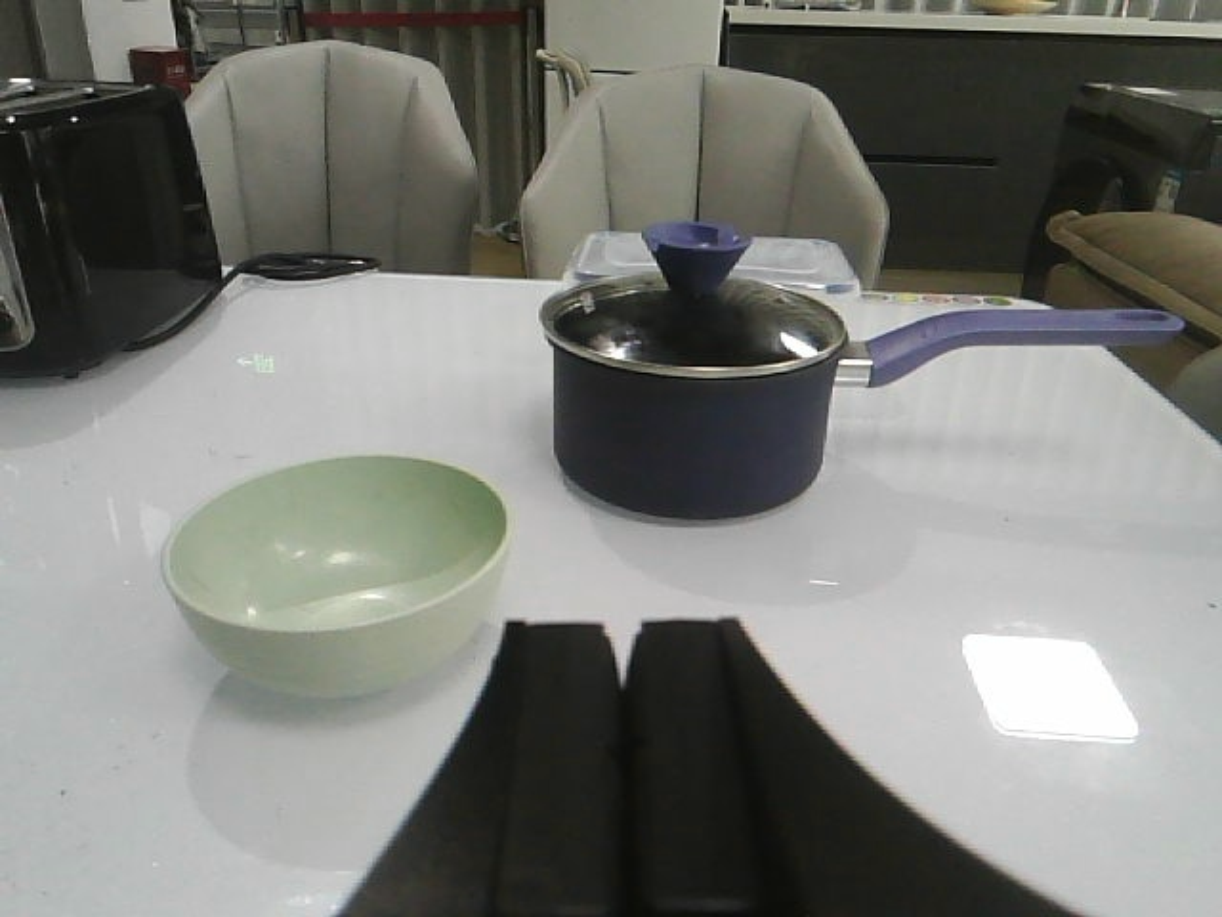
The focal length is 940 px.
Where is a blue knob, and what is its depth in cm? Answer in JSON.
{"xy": [697, 245], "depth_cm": 49.8}
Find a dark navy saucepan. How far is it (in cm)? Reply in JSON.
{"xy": [697, 430], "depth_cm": 47.2}
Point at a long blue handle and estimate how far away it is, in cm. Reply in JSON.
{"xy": [1011, 333], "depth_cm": 50.6}
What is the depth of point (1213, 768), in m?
0.351
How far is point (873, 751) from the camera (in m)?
0.355
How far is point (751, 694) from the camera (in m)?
0.095
